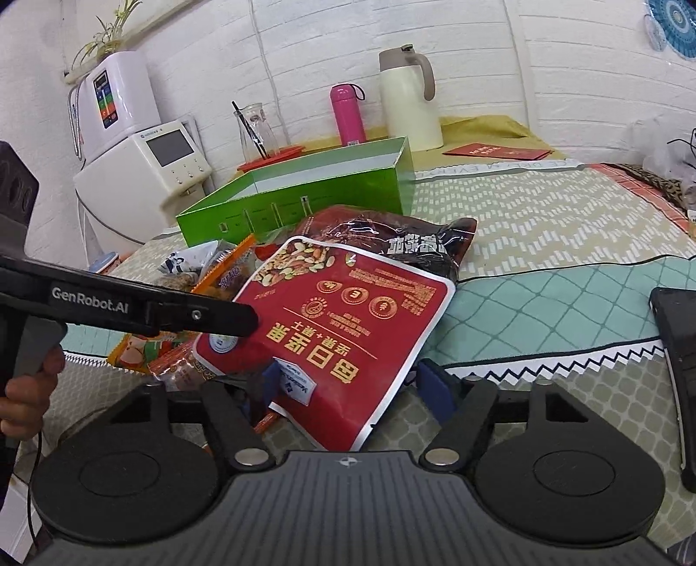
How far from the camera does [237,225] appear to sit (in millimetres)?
347

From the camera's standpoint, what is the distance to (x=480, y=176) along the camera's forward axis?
427 mm

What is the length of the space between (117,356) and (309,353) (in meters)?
0.177

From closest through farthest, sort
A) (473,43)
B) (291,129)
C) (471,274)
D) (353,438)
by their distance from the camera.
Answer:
(353,438) → (471,274) → (473,43) → (291,129)

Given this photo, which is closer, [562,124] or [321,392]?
[321,392]

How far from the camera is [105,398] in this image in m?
0.191

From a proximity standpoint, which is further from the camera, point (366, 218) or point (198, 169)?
point (198, 169)

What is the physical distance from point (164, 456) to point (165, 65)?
3.793ft

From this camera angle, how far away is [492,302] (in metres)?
0.194

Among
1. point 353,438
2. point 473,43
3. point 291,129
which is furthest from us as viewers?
point 291,129

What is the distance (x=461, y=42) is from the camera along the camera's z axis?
0.611 m

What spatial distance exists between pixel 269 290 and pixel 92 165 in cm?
99.1

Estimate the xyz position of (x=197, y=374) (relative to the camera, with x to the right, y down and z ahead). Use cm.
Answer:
(-9.2, 5.5, 17.6)

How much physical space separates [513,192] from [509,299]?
8.57 inches

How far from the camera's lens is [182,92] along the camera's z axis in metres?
0.797

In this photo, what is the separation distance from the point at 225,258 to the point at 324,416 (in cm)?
15.9

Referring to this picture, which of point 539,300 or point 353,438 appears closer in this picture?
point 353,438

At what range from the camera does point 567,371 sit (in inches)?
5.27

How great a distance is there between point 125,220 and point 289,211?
31.77 inches

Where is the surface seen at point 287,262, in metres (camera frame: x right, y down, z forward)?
(-0.042, -0.014, 0.217)

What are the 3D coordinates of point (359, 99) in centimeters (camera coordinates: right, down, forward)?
(2.6, -46.2, 72.2)

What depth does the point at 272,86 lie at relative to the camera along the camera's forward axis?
76.4 cm

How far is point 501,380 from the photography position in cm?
14.5
